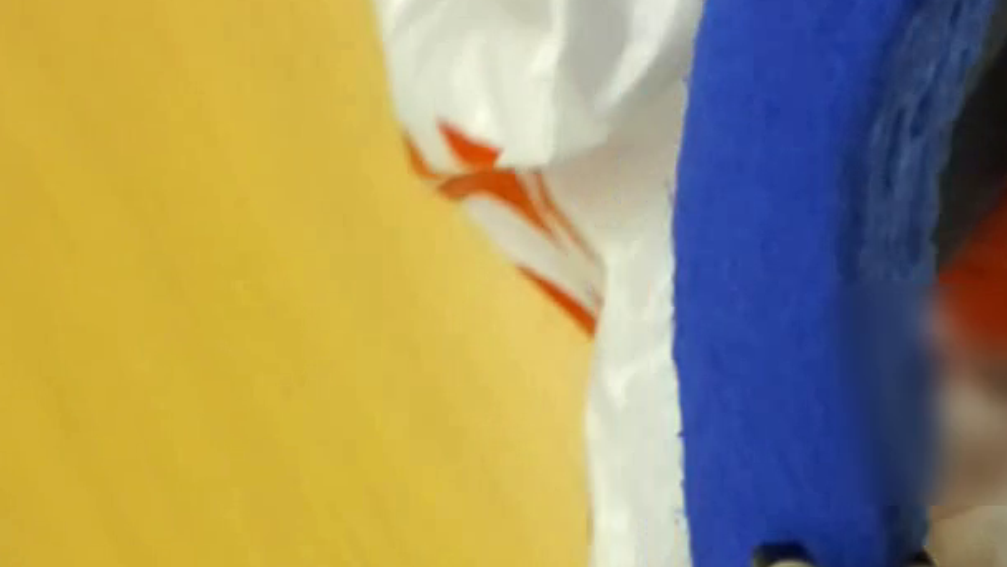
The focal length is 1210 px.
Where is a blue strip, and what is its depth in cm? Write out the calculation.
Position in the image: (795, 237)
Endpoints: (677, 260), (928, 294)
Apparent span = √((928 − 677)² + (294 − 260)²) = 253 px
Physical span ≈ 3.4 cm
Distance from the camera = focal length × physical span / apparent span = 1210 × 3.4 / 253 = 16.3 cm
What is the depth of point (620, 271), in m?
0.27
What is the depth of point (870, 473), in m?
0.16
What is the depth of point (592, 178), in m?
0.26
